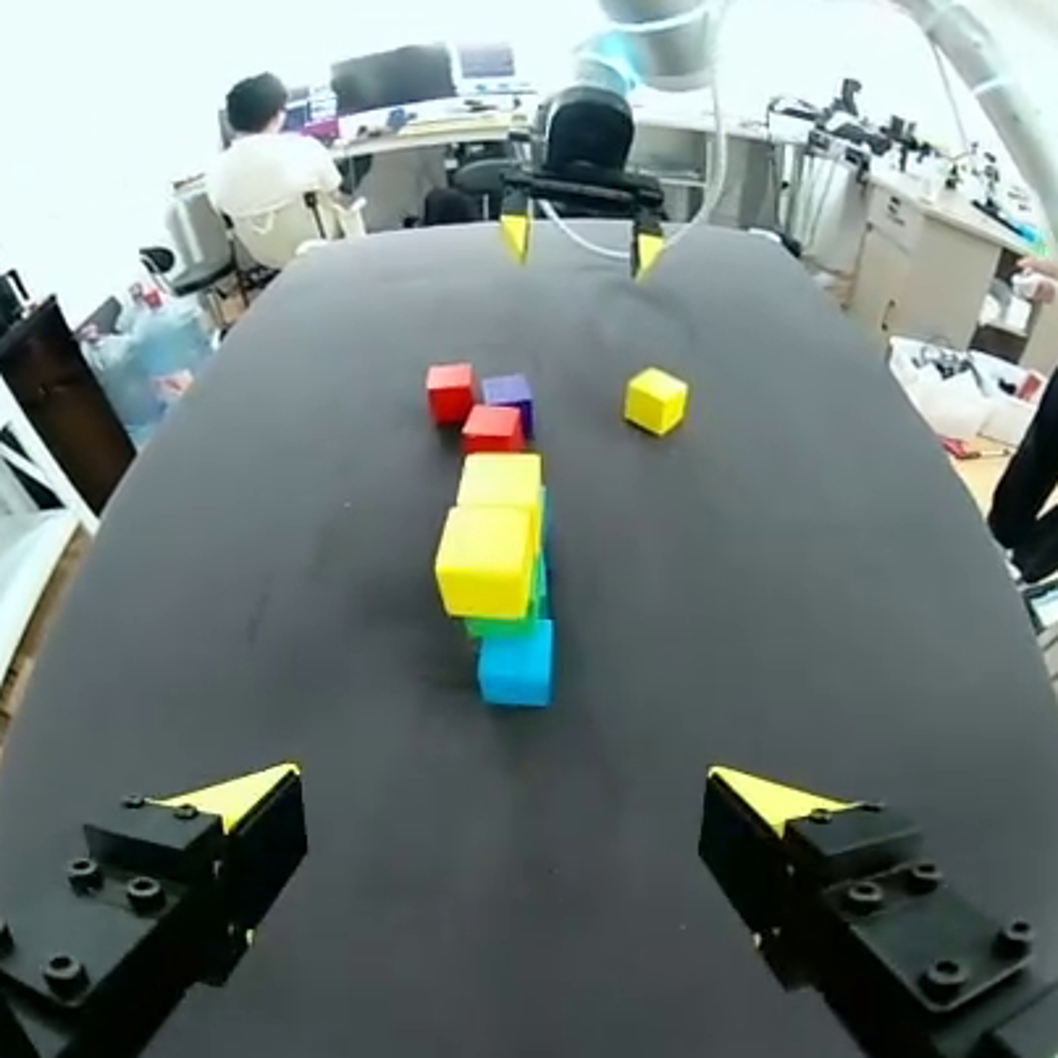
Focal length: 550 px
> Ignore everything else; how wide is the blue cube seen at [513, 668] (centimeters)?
I'd estimate 3.0 cm.
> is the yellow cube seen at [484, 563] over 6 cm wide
no
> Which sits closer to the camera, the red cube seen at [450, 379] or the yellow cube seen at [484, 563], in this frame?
It's the yellow cube.
